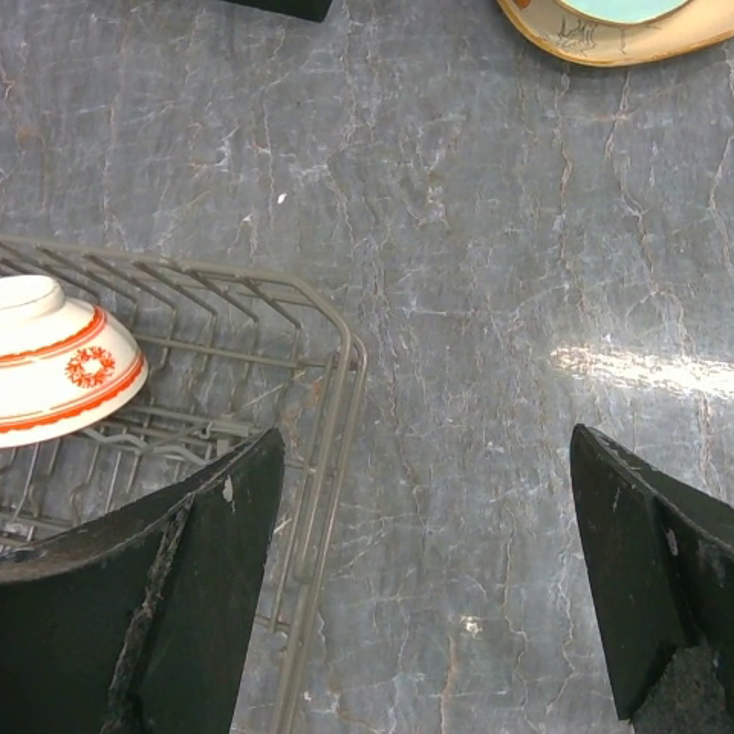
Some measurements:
Input: If this photo were mirrored side-to-side, on which side of centre would the dish rack at 251,352 be: right or left? Answer in JSON.
Output: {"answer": "right"}
Input: Splitting the image down the middle and listing items per half, on which half's list, left or right, does the bowl at 34,363 not appear? Answer in JSON.
Output: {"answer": "right"}
Input: To get the dish rack at 251,352 out of the picture by the shortest sideways route, do I slide it left or right? Answer in JSON.
Output: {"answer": "left"}
